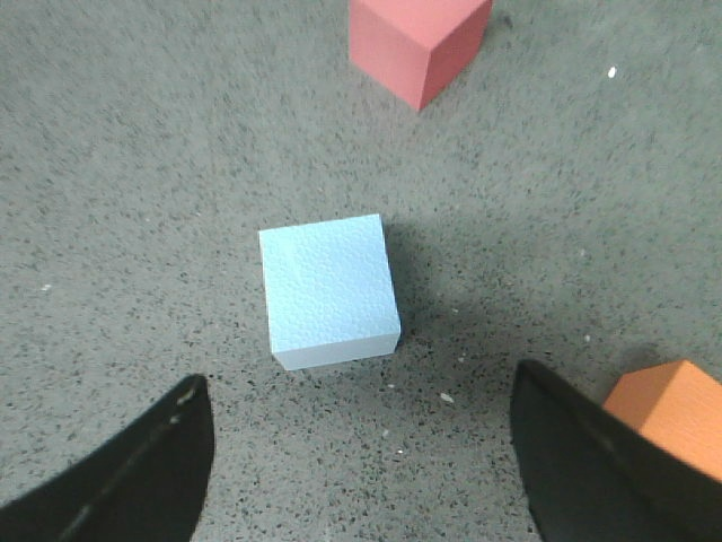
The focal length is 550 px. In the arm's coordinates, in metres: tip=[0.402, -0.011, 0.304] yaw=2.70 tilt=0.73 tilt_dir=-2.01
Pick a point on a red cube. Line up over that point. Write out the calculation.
Red cube: pixel (416, 43)
Going straight down, the gripper lands at: (374, 451)
Error right in the image ≈ 0.030 m
Error up in the image ≈ 0.211 m
Image right, in the arm's axes = (cos(yaw), sin(yaw)) = (cos(2.70), sin(2.70)) = (-0.904, 0.427)
Image up, in the arm's axes = (-sin(yaw), cos(yaw)) = (-0.427, -0.904)
Move = error right × image right + error up × image up = 0.030 × (-0.904, 0.427) + 0.211 × (-0.427, -0.904) = (-0.117, -0.178) m
New position = tip + move = (0.402, -0.011) + (-0.117, -0.178) = (0.285, -0.189) m
Length of the move = √((-0.117)² + (-0.178)²) = 0.213 m
Lined up before the move (within 0.02 m)? 0.213 ≥ 0.02, so no
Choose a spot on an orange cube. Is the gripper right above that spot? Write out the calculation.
Orange cube: pixel (666, 417)
Going straight down, the gripper lands at: (374, 451)
Error right in the image ≈ 0.125 m
Error up in the image ≈ 0.009 m
Image right, in the arm's axes = (cos(yaw), sin(yaw)) = (cos(2.70), sin(2.70)) = (-0.904, 0.427)
Image up, in the arm's axes = (-sin(yaw), cos(yaw)) = (-0.427, -0.904)
Move = error right × image right + error up × image up = 0.125 × (-0.904, 0.427) + 0.009 × (-0.427, -0.904) = (-0.117, 0.045) m
New position = tip + move = (0.402, -0.011) + (-0.117, 0.045) = (0.285, 0.034) m
Length of the move = √((-0.117)² + 0.045²) = 0.125 m
Lined up (within 0.02 m)? 0.125 ≥ 0.02, so no
